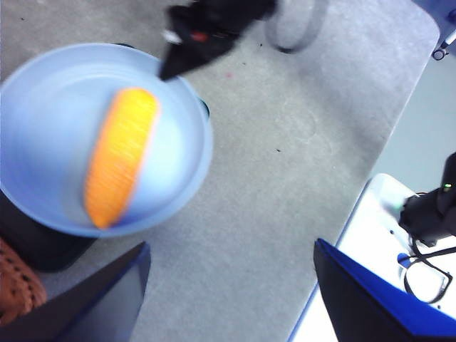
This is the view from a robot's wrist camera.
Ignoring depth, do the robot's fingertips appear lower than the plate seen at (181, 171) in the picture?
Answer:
Yep
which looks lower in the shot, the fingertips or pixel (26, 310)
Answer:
Pixel (26, 310)
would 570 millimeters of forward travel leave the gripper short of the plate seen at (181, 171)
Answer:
Nope
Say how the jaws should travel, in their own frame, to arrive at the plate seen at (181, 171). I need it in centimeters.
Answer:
left by 6; down by 6; forward by 24
